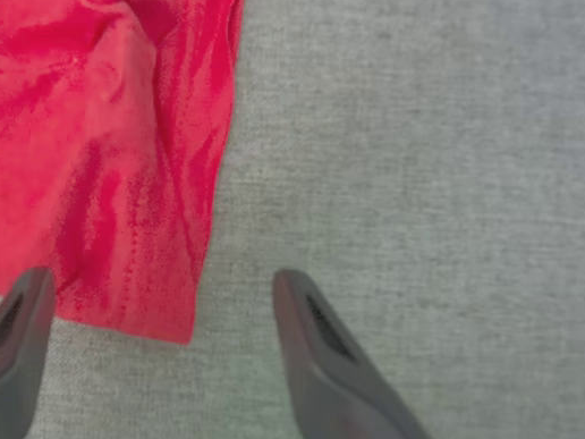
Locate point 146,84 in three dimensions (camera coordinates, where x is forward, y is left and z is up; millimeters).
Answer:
(132, 35, 33)

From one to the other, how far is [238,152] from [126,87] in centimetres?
3.4

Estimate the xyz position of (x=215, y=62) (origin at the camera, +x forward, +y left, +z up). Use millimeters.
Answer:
(144, 20, 40)

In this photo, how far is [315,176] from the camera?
0.150 metres

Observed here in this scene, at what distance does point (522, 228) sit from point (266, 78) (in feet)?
0.253

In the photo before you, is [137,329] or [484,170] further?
[484,170]

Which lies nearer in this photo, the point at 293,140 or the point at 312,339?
the point at 312,339

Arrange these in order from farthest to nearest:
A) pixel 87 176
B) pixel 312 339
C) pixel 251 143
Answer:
pixel 251 143, pixel 87 176, pixel 312 339

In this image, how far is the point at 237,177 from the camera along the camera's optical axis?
146 mm

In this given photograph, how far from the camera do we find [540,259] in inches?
6.36

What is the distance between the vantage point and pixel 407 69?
0.519 feet

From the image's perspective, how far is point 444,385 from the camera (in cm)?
15.4

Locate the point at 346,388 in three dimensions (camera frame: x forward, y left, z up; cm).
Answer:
(8.3, -0.8, -2.4)

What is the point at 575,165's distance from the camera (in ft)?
0.544

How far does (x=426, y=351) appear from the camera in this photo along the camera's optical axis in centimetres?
15.4

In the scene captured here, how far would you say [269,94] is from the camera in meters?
0.149

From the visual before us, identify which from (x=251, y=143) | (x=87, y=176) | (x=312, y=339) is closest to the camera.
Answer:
(x=312, y=339)

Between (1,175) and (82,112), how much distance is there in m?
0.025

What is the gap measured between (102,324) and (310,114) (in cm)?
7.6

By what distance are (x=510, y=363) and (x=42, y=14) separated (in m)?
0.151

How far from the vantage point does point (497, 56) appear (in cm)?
16.4

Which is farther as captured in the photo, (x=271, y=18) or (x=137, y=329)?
(x=271, y=18)

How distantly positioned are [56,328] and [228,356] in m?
0.046
